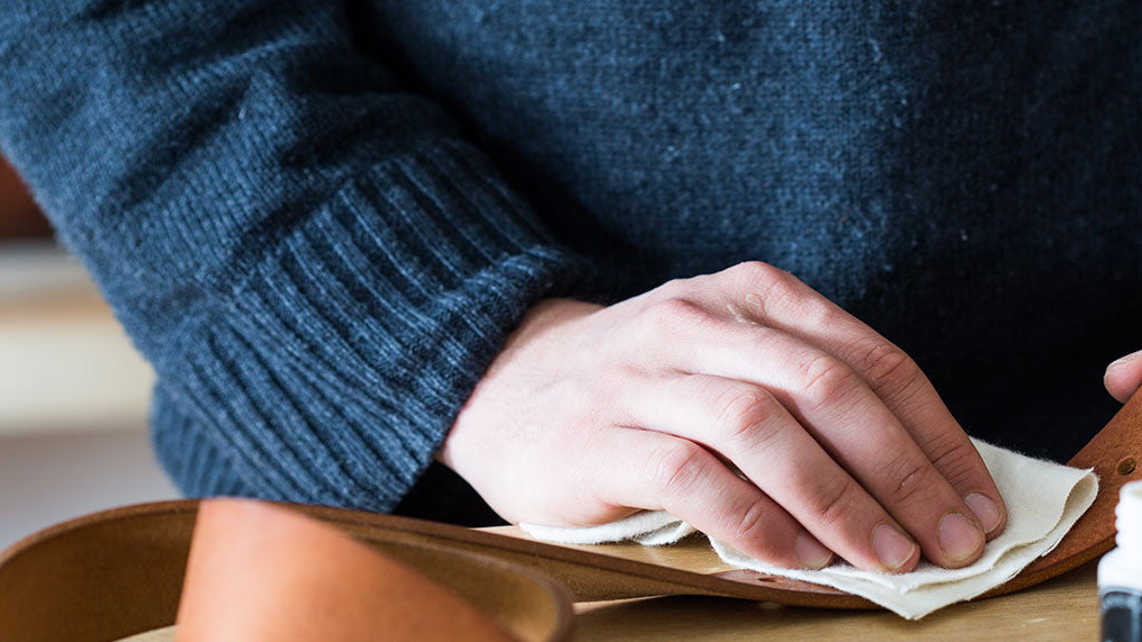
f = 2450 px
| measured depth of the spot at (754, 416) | 718 mm |
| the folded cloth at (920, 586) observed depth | 708 mm |
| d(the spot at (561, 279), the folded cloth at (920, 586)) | 202 mm |
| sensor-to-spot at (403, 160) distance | 869 mm |
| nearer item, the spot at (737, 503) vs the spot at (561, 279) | the spot at (737, 503) |
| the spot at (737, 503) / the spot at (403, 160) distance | 224 mm |
